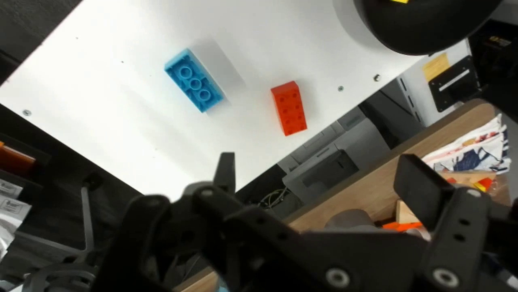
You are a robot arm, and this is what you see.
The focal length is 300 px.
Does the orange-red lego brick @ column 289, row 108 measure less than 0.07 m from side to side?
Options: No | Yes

Yes

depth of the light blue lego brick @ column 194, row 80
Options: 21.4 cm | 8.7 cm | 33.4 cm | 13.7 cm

33.4 cm

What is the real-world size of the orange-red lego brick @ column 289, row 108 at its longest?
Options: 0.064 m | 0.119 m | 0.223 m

0.064 m

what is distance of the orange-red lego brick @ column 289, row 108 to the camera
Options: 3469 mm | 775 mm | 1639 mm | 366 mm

366 mm

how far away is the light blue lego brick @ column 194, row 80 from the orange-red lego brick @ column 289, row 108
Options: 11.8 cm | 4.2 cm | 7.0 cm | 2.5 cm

11.8 cm

